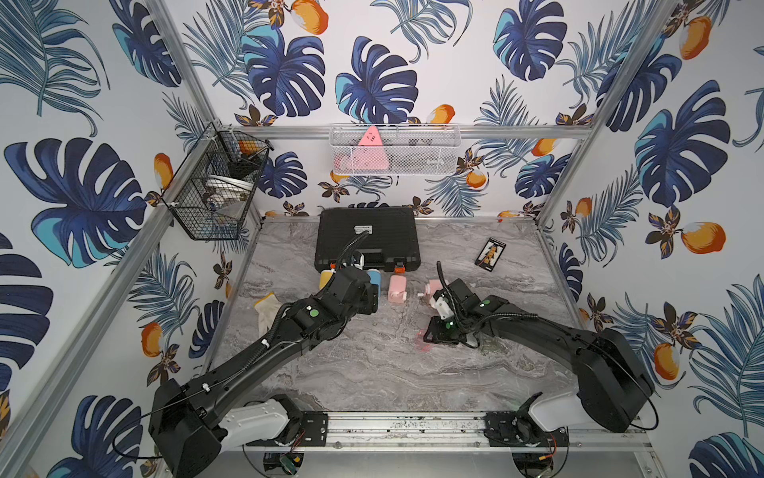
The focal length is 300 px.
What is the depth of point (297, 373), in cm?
85.7
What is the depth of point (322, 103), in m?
0.899
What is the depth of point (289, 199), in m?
1.212
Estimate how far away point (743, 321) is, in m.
0.546
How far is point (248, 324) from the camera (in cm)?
95.7
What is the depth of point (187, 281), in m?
0.839
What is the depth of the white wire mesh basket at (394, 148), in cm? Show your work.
Actual span ≈ 16.4 cm
Edges: (394, 123), (394, 174)
Span in the image = 174 - 123 = 51 px
Depth = focal length × actual span / span in the image = 300 × 16.4 / 51 = 96.5 cm
